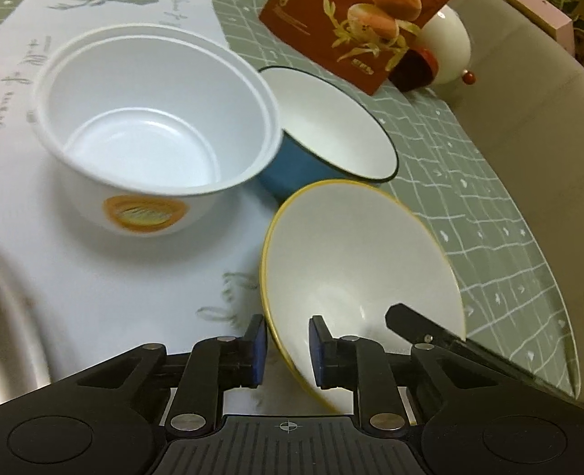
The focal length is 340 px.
> How much distance separates the camera from the surface at column 508, row 388?
[A] 6 cm
[B] 22 cm
[C] 12 cm
[D] 3 cm
A
> depth from camera for the surface at column 299, row 10
[A] 199 cm
[B] 19 cm
[C] 42 cm
[D] 91 cm
C
> Tell me the distance between the camera and the surface at column 528, row 263.
[A] 44 cm
[B] 72 cm
[C] 27 cm
A
> Is distance camera to the surface at column 370, row 111 smaller than 72 cm?
[A] Yes
[B] No
A
